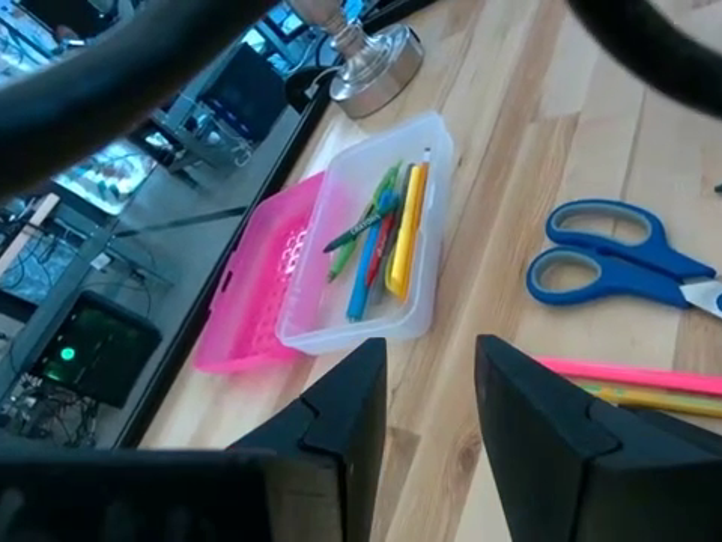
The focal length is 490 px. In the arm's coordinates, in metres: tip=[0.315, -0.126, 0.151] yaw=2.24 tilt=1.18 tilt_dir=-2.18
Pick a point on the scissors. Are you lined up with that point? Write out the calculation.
Scissors: at (641, 268)
Spot straight below the gripper: (633, 529)
Error right in the image ≈ 0.047 m
Error up in the image ≈ 0.120 m
Image right, in the arm's axes = (cos(yaw), sin(yaw)) = (cos(2.24), sin(2.24)) = (-0.620, 0.784)
Image up, in the arm's axes = (-sin(yaw), cos(yaw)) = (-0.784, -0.620)
Move = error right × image right + error up × image up = 0.047 × (-0.620, 0.784) + 0.120 × (-0.784, -0.620) = (-0.123, -0.038) m
Goal = tip + move = (0.315, -0.126) + (-0.123, -0.038) = (0.192, -0.164) m
Distance to move = √((-0.123)² + (-0.038)²) = 0.129 m
Lined up (within 0.02 m)? 0.129 ≥ 0.02, so no
